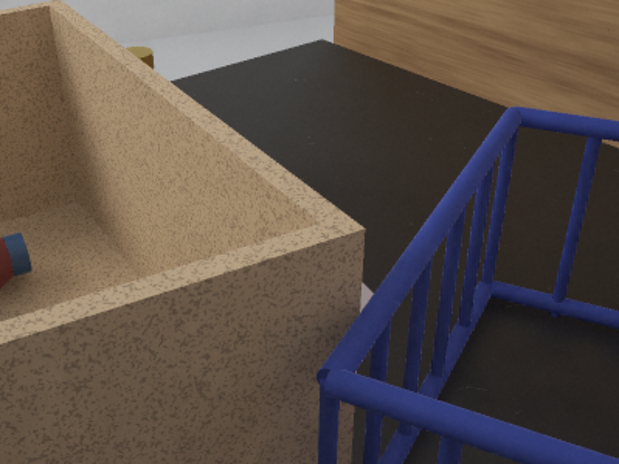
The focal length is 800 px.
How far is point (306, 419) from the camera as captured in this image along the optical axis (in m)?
0.35

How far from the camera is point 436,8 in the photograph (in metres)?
0.92

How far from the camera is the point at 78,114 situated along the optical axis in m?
0.60

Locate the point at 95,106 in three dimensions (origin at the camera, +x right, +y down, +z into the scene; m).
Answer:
(-0.150, -0.088, 0.552)

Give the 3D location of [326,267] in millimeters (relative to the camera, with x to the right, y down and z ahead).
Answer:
(6, 14, 312)

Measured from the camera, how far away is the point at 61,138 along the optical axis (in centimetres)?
64.0

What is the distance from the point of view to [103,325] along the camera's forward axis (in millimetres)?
267

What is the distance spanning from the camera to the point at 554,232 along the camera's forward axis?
25.39 inches

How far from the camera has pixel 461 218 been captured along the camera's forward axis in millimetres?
424

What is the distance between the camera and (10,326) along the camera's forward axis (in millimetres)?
256

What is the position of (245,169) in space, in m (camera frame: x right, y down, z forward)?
(-0.029, -0.028, 0.363)

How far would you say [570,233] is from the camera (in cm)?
52.0
